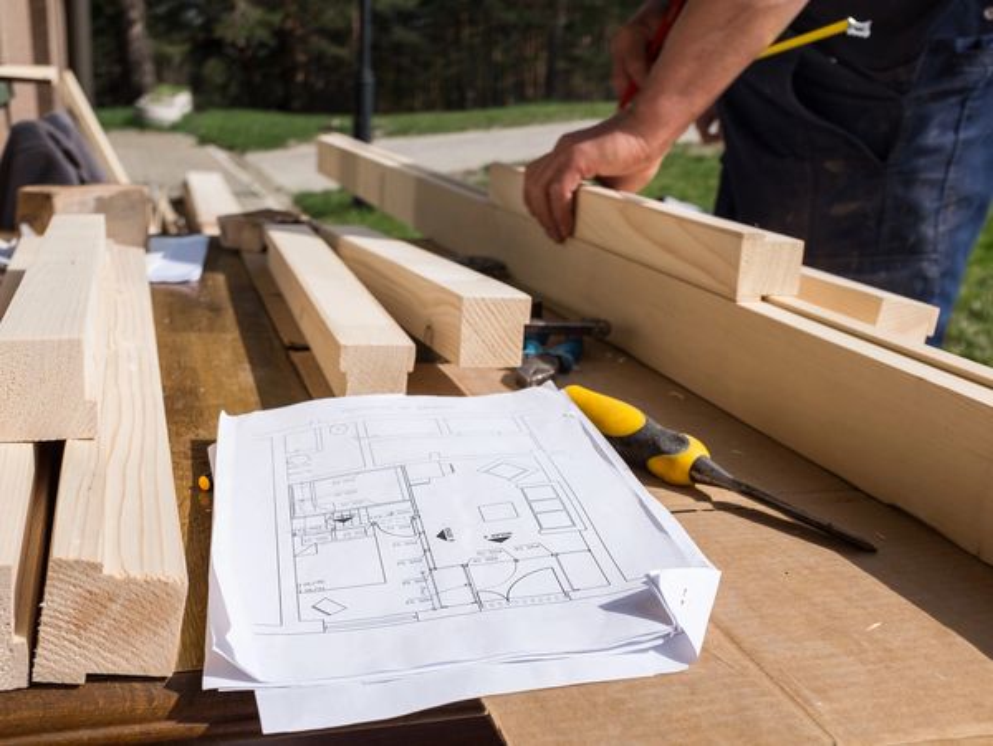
- the wooden plank @ (116, 513) vs the screwdriver closest: the wooden plank
- pixel (902, 235) vs the blueprint paper @ (437, 556) closest: the blueprint paper @ (437, 556)
- pixel (290, 538) vs pixel (474, 313) closest: pixel (290, 538)
- dist the blueprint paper @ (437, 556) to the screwdriver @ (682, 457): 0.18m
- the wooden plank @ (116, 513) to pixel (902, 235) dist: 0.80m
- pixel (588, 463) observed depth: 0.86m
- line length pixel (588, 463) to pixel (474, 313): 0.16m
